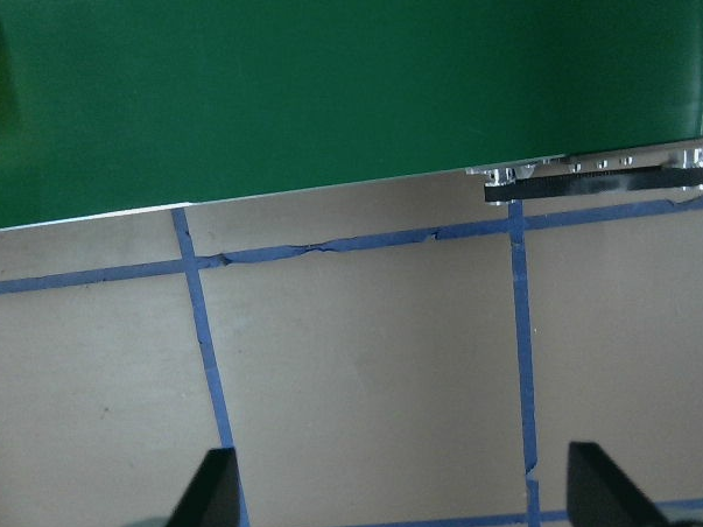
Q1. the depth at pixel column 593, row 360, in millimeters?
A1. 395 mm

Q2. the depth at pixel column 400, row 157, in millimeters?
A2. 302 mm

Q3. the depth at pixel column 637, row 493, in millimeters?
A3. 117 mm

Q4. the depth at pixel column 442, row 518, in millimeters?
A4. 438 mm

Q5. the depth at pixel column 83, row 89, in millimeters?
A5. 305 mm

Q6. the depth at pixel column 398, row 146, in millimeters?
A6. 300 mm

